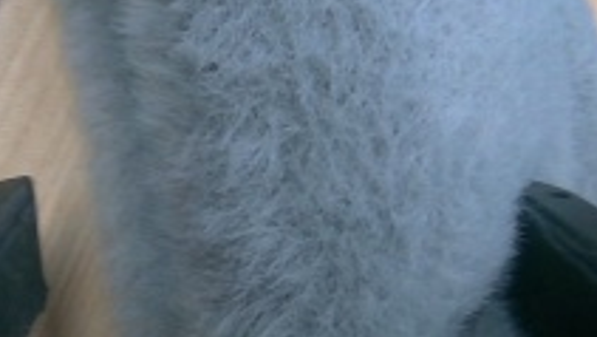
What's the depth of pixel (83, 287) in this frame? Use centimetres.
10.3 centimetres
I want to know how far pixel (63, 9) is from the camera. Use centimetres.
11.9 centimetres
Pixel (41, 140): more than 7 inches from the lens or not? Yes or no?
No
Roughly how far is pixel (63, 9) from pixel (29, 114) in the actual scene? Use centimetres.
2.2 centimetres
